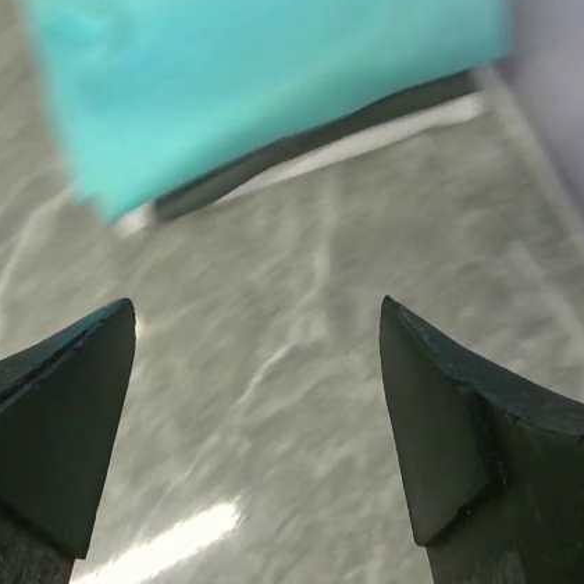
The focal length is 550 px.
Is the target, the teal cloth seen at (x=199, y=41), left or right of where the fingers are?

left

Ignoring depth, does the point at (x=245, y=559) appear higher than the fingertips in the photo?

no

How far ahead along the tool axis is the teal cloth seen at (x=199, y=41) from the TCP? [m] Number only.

0.184

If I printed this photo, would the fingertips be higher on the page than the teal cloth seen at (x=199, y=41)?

no

